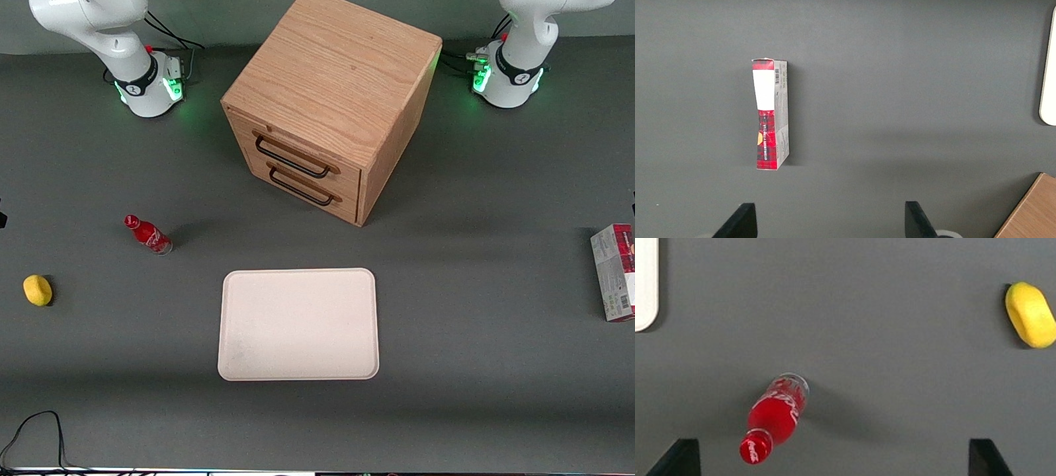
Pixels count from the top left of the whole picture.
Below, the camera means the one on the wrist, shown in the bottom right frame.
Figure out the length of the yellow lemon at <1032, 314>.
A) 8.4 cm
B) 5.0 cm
A

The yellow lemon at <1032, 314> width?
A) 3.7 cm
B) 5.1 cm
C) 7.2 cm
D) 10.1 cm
B

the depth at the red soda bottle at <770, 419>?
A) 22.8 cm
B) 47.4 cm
B

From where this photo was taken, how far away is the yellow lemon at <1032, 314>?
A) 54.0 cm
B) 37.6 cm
A

